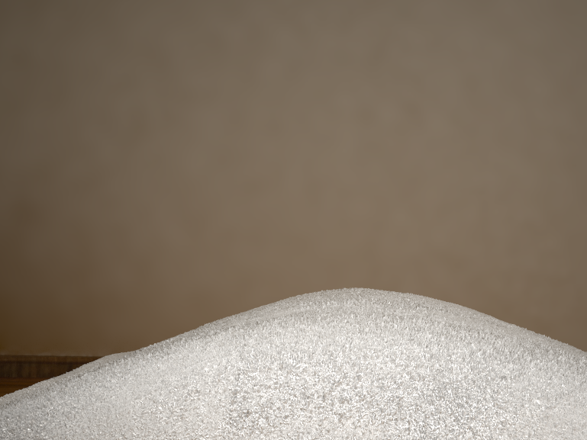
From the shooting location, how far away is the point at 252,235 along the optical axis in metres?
3.15

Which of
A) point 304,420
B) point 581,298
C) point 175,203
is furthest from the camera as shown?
point 175,203

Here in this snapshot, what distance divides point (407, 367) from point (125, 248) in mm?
2956

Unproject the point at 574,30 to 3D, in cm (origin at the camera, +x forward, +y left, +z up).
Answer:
(303, -130, 88)

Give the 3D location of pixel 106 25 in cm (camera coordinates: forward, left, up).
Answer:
(329, 92, 96)

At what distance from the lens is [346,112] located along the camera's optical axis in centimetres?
313

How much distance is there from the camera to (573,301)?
9.73 ft

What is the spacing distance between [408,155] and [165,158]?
1.15 meters

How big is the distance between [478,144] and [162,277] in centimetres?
158

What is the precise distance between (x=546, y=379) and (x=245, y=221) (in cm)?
280

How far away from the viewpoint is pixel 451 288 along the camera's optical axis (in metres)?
3.03

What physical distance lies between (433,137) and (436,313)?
2.61 metres

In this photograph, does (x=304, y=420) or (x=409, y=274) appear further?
(x=409, y=274)

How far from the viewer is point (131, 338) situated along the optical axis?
10.4 feet

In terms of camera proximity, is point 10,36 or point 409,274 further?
point 10,36

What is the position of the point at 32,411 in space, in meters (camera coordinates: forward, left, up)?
(0.41, 0.15, -0.11)

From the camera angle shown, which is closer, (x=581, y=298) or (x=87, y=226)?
(x=581, y=298)

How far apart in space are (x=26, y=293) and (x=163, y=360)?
3077 millimetres

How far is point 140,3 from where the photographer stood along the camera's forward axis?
327 cm

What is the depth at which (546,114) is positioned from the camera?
9.91ft

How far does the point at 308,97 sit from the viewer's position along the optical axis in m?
3.15

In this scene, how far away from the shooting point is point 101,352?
3195 millimetres

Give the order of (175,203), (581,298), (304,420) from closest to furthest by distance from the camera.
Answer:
(304,420) → (581,298) → (175,203)
